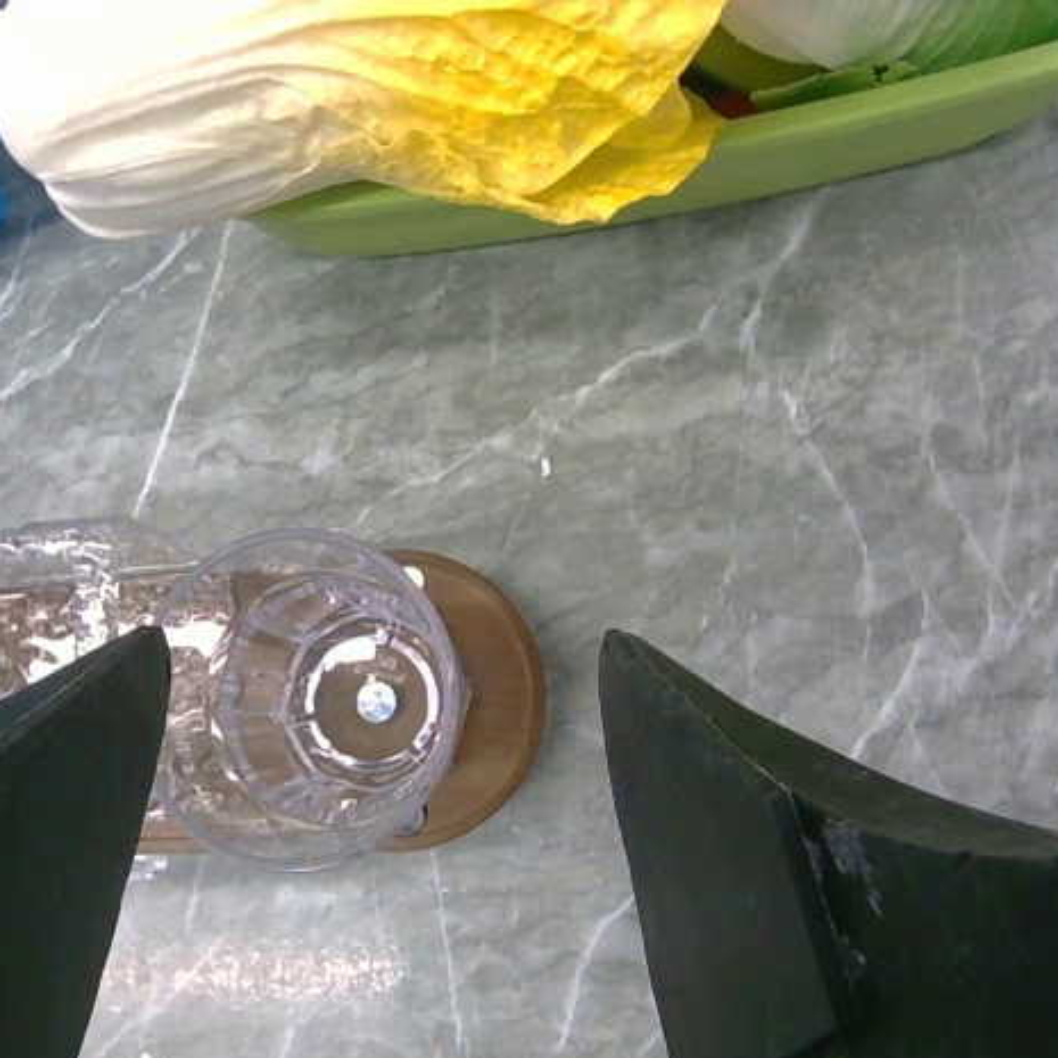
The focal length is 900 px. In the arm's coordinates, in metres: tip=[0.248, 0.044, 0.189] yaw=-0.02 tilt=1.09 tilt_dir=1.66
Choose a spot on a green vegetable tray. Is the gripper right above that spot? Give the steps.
Green vegetable tray: at (827, 142)
Going straight down, the gripper lands at: (499, 690)
Offset right in the picture: about 0.110 m
Offset up in the picture: about 0.165 m
Picture right, in the arm's axes = (cos(yaw), sin(yaw)) = (cos(-0.02), sin(-0.02)) = (1.000, -0.020)
Picture up, in the arm's axes = (-sin(yaw), cos(yaw)) = (0.020, 1.000)
Move = offset right * picture right + offset up * picture up = 0.110 * (1.000, -0.020) + 0.165 * (0.020, 1.000) = (0.113, 0.163) m
New position = tip + move = (0.248, 0.044) + (0.113, 0.163) = (0.361, 0.207) m
Distance to move = sqrt(0.113^2 + 0.163^2) = 0.198 m
Lined up (within 0.02 m)? 0.198 >= 0.02, so no
